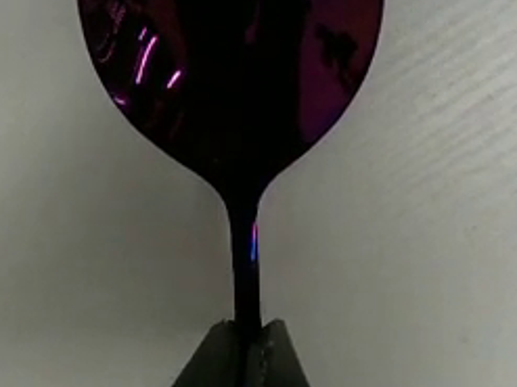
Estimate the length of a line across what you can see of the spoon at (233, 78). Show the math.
Real size: about 4.0 cm
Opposite edges: (81, 15), (336, 121)
Size in the image = sqrt((336 - 81)^2 + (121 - 15)^2) = 276 px
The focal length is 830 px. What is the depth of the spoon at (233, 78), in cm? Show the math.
Distance = focal length * real size / size in the image = 830 * 4.0 / 276 = 12.0 cm
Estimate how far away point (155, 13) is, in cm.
11.2
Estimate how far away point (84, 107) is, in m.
0.14
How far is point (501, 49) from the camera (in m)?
0.13
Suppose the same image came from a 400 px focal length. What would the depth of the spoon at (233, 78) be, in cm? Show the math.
Distance = focal length * real size / size in the image = 400 * 4.0 / 276 = 5.8 cm
